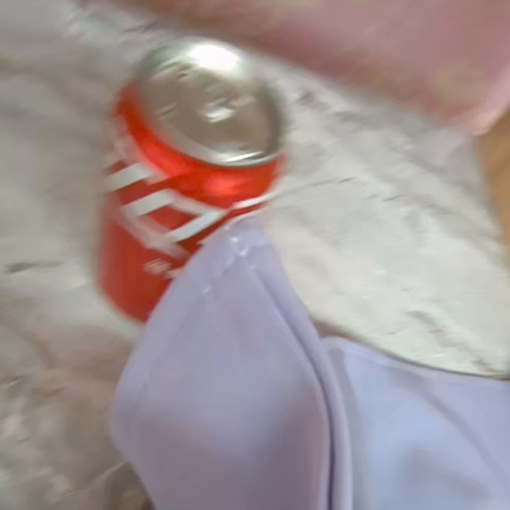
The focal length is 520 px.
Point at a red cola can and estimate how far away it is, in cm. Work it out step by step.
Location: (195, 158)
Opposite edges: (106, 172), (270, 191)
Apparent span = sqrt((270 - 106)^2 + (191 - 172)^2) = 165 px
Real span: about 5.9 cm
Depth = focal length * real span / apparent span = 520 * 5.9 / 165 = 18.6 cm
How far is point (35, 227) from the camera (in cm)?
25.8
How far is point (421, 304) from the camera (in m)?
0.348
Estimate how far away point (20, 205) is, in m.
0.259
